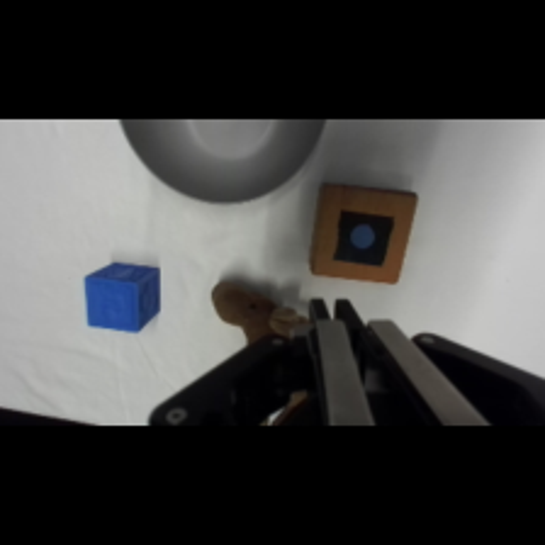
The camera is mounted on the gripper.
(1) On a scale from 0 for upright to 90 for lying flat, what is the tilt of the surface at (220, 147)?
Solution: approximately 88 deg
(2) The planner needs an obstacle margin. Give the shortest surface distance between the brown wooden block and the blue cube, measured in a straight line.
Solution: approximately 6.9 inches
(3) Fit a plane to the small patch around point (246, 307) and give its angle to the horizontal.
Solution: approximately 32 deg
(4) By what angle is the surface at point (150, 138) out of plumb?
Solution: approximately 25 deg
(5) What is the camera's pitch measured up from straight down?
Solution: approximately 17 deg
